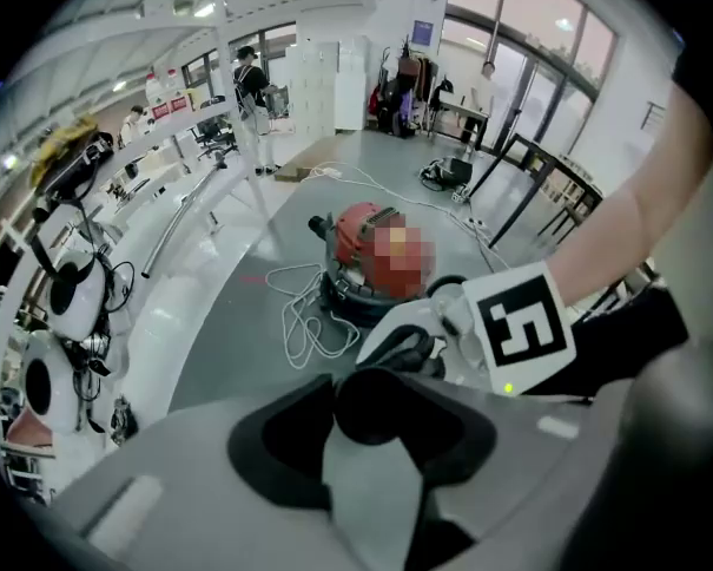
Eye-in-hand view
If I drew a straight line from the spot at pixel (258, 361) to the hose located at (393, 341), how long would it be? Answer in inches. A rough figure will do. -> Straight line: 27 in.
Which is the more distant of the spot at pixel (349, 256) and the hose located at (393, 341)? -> That would be the spot at pixel (349, 256).
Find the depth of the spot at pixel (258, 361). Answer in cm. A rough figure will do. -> About 65 cm.
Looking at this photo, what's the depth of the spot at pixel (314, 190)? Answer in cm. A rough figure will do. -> 131 cm from the camera.
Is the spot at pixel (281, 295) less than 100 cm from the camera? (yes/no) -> yes
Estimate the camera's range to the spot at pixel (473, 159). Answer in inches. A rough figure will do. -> Depth: 90 in.
